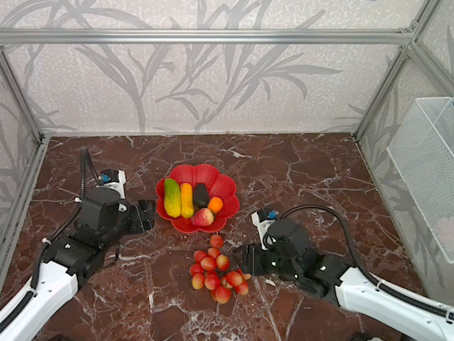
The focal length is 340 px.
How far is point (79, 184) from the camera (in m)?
1.10
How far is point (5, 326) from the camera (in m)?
0.45
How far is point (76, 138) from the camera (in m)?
1.24
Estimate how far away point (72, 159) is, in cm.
116.9
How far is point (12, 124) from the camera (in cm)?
111.5
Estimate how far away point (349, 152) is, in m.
1.20
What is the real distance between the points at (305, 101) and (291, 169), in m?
0.25
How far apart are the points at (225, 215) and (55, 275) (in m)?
0.56
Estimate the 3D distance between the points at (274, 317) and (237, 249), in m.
0.20
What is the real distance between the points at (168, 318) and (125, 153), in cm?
56.8
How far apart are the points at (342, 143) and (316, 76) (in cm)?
27.8
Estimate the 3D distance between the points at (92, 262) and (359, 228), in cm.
80.1
